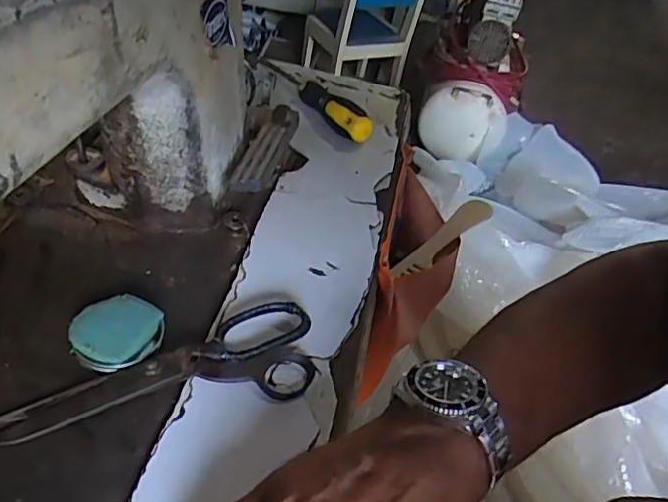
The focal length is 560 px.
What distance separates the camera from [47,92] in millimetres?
213

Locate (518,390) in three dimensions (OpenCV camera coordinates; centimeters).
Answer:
(9.7, 7.4, 30.5)

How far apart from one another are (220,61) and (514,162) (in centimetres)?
148.0

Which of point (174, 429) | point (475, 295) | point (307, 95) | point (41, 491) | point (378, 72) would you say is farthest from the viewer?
point (378, 72)

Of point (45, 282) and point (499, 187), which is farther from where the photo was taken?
point (499, 187)

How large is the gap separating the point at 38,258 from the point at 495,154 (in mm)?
1543

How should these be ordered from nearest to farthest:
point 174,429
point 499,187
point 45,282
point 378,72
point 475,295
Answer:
point 174,429 → point 45,282 → point 475,295 → point 499,187 → point 378,72

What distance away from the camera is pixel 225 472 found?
303 mm

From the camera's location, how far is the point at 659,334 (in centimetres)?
33.7

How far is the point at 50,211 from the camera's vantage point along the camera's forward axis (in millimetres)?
433

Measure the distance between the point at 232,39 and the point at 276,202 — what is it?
13.4cm

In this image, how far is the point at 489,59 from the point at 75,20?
1590 millimetres

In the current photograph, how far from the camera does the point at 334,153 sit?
21.66 inches

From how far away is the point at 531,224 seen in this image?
1503 millimetres

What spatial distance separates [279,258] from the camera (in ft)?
1.379

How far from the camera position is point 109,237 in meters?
0.425

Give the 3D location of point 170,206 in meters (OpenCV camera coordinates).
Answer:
(-0.125, -0.034, 0.421)

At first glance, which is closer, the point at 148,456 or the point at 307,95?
the point at 148,456

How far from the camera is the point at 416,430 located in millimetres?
275

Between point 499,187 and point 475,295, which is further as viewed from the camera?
point 499,187

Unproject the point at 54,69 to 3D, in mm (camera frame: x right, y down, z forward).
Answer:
(-110, -71, 215)

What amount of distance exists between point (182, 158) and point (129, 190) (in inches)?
2.06

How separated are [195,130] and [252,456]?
21.2cm
